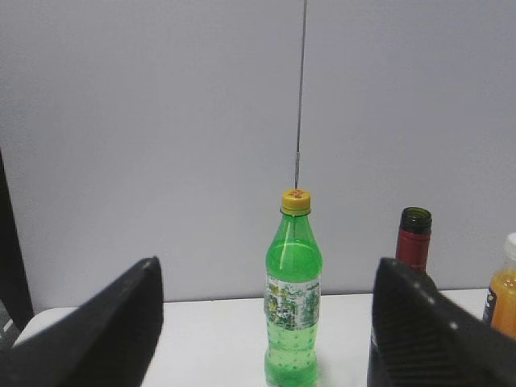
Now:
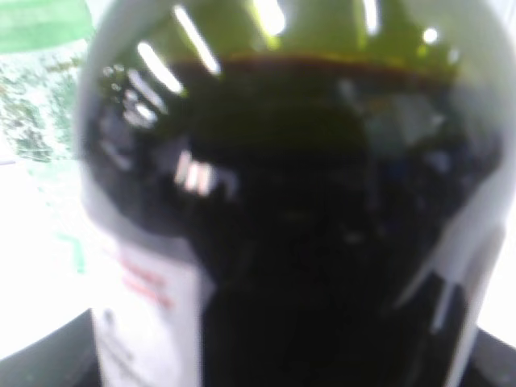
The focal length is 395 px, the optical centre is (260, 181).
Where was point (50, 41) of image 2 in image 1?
[312, 277]
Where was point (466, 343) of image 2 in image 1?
on the gripper
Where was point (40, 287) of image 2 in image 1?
out of view
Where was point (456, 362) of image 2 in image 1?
on the gripper
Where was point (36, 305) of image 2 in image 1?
out of view
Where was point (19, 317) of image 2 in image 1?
out of view
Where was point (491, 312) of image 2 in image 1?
out of view
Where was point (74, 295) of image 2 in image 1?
out of view
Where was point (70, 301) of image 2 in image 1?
out of view
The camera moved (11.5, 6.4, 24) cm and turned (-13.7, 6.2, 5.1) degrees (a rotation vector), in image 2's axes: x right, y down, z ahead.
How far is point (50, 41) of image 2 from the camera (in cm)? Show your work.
In image 1: (312, 277)
Lens distortion: small
Without the rotation = (312, 277) rotated by (13.7, -6.2, -5.1) degrees = (272, 177)
Disparity in x = 272 - 50 = 222 px
Pixels from centre = 272 - 260 = 12 px
Depth = (focal length * move right - pixels from centre * move ahead) / disparity = (395 * 11.5 - 12 * 24) / 222 = (4542.5 - 288) / 222 = 4254.5 / 222 = 19.2 cm
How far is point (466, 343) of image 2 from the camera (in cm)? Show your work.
In image 1: it moves with the camera, so can't triangulate
Estimated depth: about 7.6 cm
